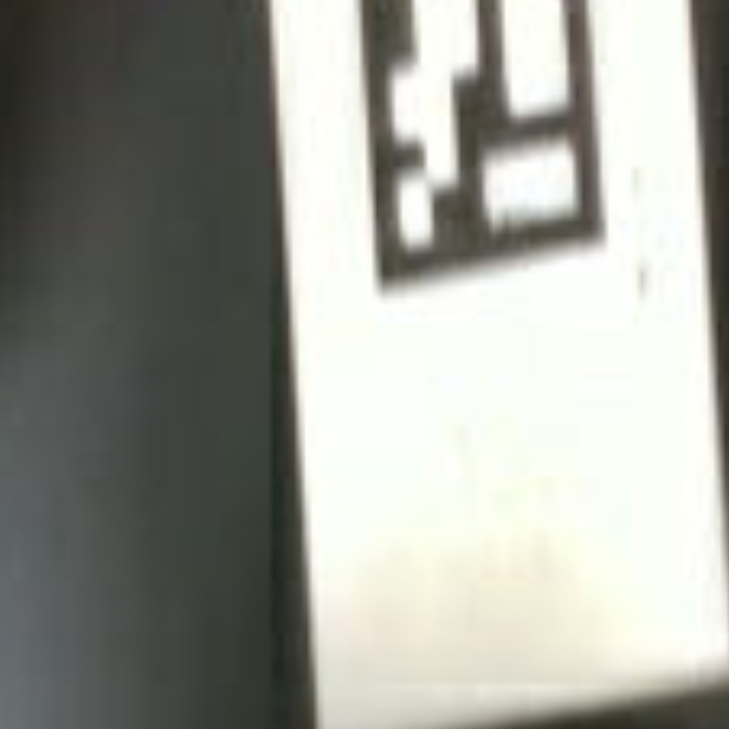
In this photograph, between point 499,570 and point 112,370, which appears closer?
point 499,570

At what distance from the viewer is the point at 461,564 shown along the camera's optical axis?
3.38 inches

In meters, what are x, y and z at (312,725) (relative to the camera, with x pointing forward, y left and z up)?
(0.119, 0.006, -0.024)

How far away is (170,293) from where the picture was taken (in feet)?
0.404

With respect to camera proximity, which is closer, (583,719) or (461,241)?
(461,241)

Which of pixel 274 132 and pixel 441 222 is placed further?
pixel 274 132

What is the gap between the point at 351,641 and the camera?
3.40 inches

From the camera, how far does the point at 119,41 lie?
0.412ft

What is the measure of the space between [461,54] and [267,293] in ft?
0.134

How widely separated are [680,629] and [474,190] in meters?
0.027

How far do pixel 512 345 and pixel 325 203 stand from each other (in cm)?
1.7

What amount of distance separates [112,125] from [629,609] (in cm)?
7.2

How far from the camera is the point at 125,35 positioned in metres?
0.125

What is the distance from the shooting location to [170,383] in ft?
0.402

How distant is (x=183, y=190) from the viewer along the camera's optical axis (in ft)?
0.406

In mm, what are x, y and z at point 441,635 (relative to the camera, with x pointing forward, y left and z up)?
(86, -7, -13)

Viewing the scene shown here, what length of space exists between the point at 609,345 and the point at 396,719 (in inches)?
1.01

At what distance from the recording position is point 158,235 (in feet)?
0.406

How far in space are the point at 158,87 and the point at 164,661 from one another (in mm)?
38

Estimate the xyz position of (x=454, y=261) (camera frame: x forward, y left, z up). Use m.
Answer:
(0.087, -0.008, 0.005)

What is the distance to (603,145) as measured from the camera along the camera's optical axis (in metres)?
0.087
